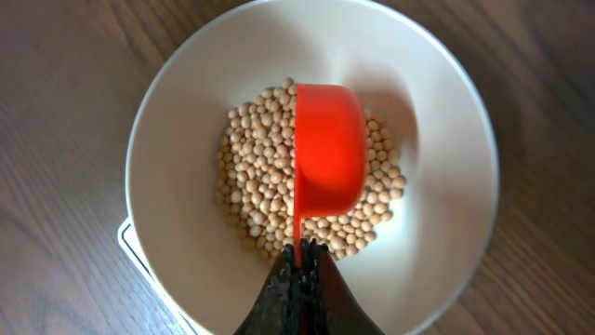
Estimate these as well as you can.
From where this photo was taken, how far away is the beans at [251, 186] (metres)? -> 0.193 m
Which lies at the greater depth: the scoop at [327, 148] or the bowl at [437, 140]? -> the bowl
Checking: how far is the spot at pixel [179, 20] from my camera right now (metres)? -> 0.263 m
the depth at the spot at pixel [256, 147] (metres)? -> 0.195 m
